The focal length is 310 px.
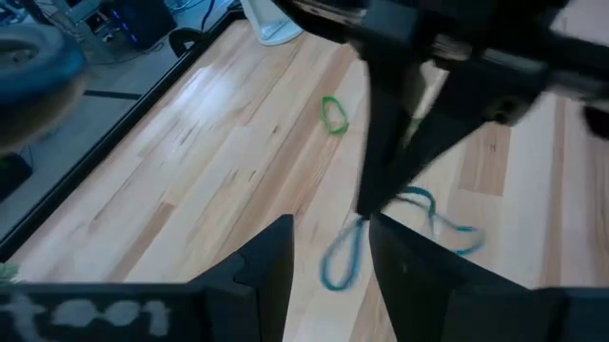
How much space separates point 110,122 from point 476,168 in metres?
2.767

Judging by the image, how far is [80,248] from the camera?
1.338 feet

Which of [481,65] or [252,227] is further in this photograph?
[252,227]

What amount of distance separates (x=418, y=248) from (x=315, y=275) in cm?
22.6

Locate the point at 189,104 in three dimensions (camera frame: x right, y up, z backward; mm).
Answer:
(-208, 124, -548)

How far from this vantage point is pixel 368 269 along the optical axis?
27.7 centimetres

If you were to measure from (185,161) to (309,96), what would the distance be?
8.19 inches

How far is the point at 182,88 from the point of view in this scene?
0.595 metres

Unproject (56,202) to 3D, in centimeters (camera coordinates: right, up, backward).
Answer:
(-39.5, -4.5, -48.1)

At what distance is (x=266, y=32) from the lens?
58.9cm

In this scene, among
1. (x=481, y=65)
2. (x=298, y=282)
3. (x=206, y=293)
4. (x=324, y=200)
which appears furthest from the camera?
(x=324, y=200)

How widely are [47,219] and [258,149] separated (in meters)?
0.353

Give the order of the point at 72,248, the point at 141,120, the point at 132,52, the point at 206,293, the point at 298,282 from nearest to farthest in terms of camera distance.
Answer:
the point at 206,293
the point at 298,282
the point at 72,248
the point at 141,120
the point at 132,52

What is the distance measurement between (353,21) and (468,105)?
6.9cm

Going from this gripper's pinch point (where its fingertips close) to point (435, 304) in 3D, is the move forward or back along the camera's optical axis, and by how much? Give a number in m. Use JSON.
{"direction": "back", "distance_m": 0.045}

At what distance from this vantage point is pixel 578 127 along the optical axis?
30.0 centimetres

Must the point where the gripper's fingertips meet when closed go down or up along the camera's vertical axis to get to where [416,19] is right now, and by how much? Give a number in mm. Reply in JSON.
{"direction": "up", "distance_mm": 76}

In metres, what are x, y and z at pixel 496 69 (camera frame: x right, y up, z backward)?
(0.062, 0.034, -0.100)

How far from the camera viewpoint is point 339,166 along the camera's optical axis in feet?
1.181

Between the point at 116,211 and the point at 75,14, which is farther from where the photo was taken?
the point at 75,14

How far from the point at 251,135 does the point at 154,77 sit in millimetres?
2703

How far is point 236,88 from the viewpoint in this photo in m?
0.535

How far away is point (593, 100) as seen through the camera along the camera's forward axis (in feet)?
0.348

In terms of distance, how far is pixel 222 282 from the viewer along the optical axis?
0.060 metres

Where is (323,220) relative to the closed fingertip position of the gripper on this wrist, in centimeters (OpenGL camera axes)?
(0.7, -3.0, -21.3)

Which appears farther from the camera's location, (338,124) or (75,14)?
(75,14)

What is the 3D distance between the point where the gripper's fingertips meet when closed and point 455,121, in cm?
6.0
